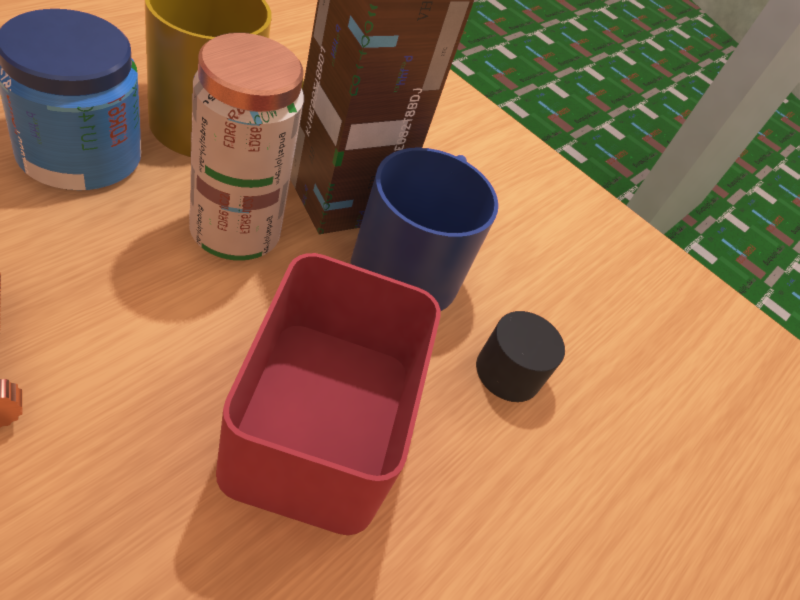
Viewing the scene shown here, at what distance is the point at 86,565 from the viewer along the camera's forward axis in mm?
345

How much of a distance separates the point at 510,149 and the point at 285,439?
0.392 meters

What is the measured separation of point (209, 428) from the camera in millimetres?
408

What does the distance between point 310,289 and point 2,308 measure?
0.192 m

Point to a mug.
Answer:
(431, 204)

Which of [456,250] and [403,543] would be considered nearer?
[403,543]

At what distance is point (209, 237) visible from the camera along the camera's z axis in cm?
47.2

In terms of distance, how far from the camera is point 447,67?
45.1 cm

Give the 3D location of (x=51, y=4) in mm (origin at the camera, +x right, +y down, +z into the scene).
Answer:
(-324, -275, 627)

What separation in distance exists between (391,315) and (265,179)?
0.119 m

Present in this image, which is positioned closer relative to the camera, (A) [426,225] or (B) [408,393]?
(B) [408,393]

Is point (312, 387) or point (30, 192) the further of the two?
point (30, 192)

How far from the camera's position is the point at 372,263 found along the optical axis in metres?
0.480

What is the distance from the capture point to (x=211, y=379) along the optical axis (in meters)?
0.428

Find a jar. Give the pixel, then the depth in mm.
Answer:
(70,98), 436 mm

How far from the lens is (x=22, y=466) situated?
1.203ft

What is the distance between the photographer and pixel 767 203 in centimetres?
200.9

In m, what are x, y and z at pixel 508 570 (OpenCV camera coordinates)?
(0.064, 0.160, 0.400)

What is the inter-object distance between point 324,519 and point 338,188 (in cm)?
23.8
